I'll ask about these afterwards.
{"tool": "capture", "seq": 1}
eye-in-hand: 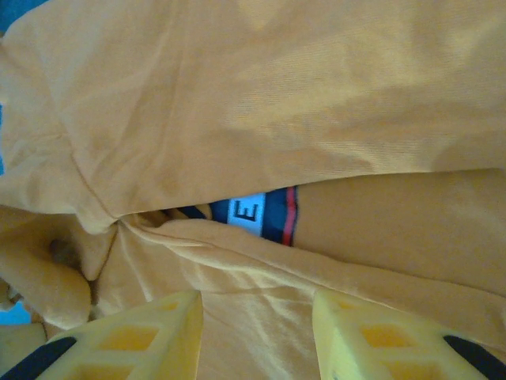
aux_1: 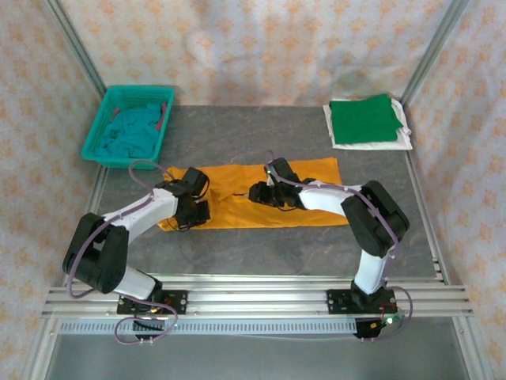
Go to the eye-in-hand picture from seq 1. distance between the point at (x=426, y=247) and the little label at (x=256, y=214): 0.063 m
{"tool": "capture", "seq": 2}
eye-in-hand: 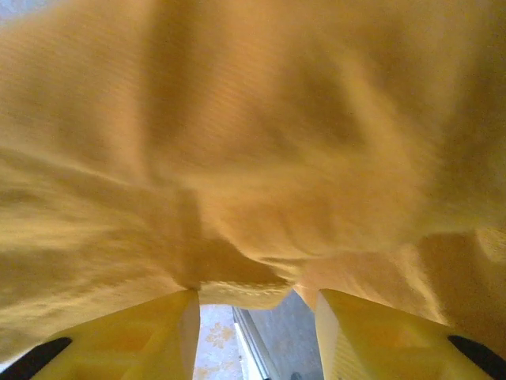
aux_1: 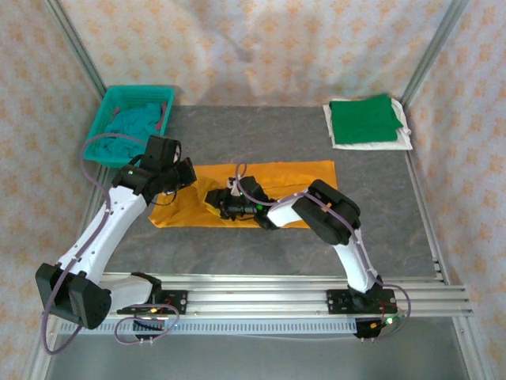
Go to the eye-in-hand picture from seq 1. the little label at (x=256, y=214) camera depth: 0.129 m
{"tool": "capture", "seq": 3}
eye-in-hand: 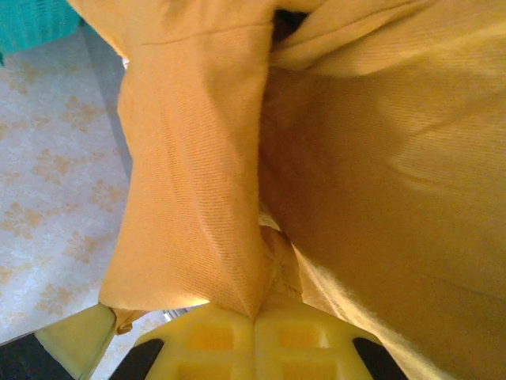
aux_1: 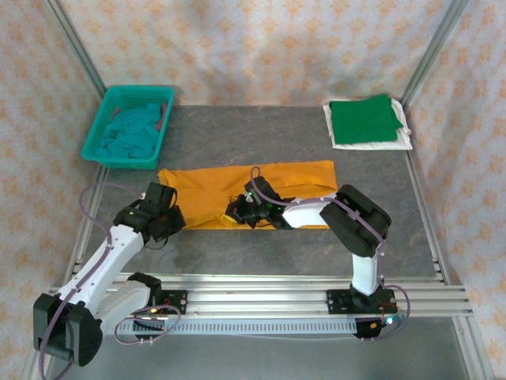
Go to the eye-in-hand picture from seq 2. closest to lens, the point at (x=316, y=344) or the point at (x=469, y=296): the point at (x=469, y=296)
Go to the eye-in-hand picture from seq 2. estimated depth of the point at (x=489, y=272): 0.077 m
